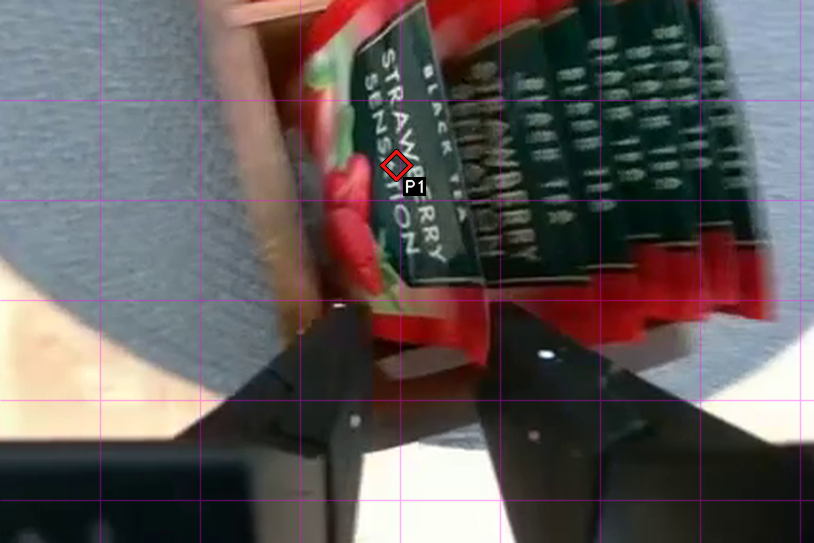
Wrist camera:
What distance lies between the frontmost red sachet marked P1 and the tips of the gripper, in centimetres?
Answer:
2.8 centimeters from the fingertips.
